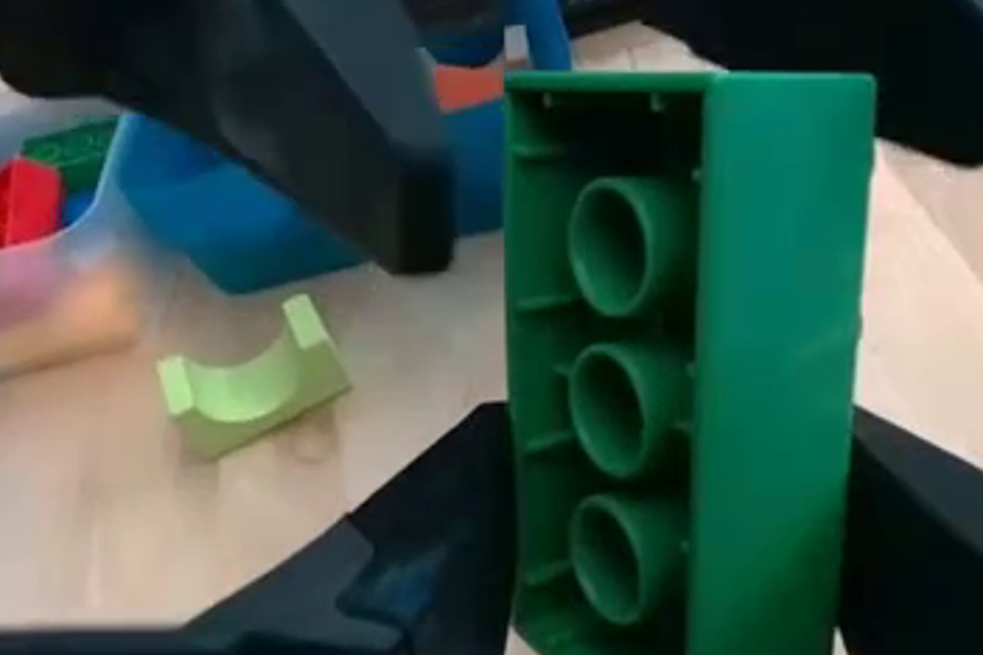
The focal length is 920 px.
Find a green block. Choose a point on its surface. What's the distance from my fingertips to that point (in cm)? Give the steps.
Where the fingertips would meet: pixel (656, 460), depth: about 10.9 cm
Green block: pixel (690, 407), depth: about 8.2 cm
Ahead = object depth - fingertip depth = 8.2 - 10.9 = -2.7 cm
Right of the fingertips: about 0.0 cm
Down from the fingertips: about -0.9 cm
Straight-line distance = sqrt(ahead^2 + right^2 + down^2) = sqrt((-2.7)^2 + 0.0^2 + (-0.9)^2) = 2.8 cm
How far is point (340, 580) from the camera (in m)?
0.065
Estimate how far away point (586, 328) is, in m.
0.095
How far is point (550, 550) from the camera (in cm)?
9.7
